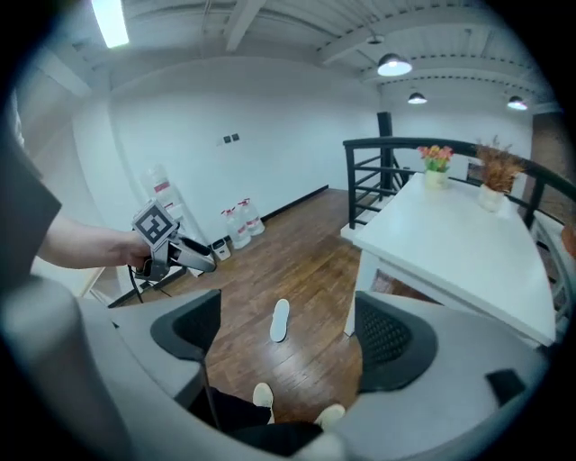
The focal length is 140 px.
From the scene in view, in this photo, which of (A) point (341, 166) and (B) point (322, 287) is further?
(A) point (341, 166)

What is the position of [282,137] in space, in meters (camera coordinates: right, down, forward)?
(-0.064, -1.503, 2.026)

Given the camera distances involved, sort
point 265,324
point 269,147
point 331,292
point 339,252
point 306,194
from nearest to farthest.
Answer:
point 265,324, point 331,292, point 339,252, point 269,147, point 306,194

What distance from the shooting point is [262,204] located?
225.5 centimetres

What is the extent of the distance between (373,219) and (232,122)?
2.133 meters

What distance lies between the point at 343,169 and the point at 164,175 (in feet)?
11.613

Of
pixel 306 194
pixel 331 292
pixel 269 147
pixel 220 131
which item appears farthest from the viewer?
pixel 306 194

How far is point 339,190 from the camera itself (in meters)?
2.817

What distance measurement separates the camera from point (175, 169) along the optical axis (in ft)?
4.539

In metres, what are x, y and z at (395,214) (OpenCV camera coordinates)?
(0.357, -0.040, 0.371)

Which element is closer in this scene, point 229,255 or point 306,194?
point 229,255

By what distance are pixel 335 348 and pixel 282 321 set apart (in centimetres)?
41.4

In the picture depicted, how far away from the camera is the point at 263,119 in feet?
5.776

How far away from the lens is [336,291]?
3.307 ft

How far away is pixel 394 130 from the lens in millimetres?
3414

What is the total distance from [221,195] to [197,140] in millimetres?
830

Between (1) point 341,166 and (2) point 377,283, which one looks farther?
(1) point 341,166

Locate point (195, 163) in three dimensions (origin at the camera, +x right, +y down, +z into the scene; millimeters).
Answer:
(-1192, -842, 1503)

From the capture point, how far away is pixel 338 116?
247.6 centimetres

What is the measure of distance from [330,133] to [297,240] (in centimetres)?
249.7

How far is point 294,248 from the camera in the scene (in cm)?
157.7

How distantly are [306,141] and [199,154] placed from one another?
6.065 ft

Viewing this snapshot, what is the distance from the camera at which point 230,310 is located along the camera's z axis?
1.055 m
